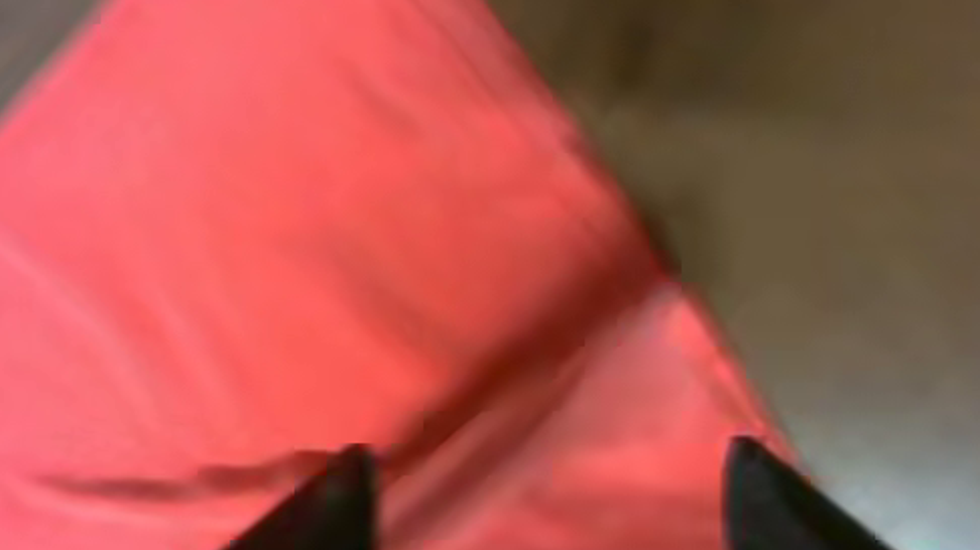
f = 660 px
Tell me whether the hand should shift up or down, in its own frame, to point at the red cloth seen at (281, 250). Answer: down
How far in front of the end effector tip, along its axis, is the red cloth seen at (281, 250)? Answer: about 17.4 cm
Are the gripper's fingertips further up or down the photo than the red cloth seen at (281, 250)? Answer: down
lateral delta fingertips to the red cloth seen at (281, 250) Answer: left by 11.1 cm
